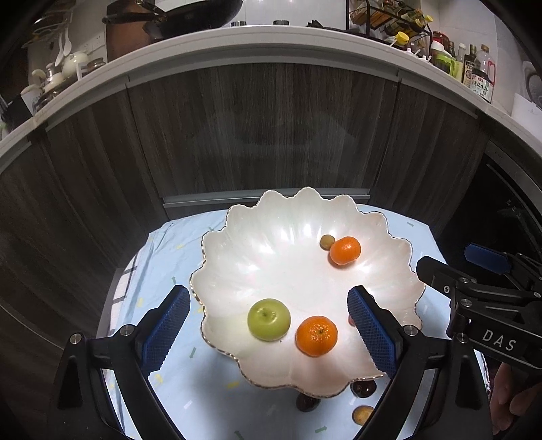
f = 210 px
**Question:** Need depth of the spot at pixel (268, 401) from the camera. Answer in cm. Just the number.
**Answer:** 17.5

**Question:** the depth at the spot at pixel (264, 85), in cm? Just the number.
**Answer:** 33.4

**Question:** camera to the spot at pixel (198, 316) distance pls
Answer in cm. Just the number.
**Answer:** 24.7

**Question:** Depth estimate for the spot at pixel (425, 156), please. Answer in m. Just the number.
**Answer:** 0.438

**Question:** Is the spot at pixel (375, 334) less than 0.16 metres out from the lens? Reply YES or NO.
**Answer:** YES.

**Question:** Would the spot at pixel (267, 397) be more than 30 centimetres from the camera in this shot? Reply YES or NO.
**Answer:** NO.

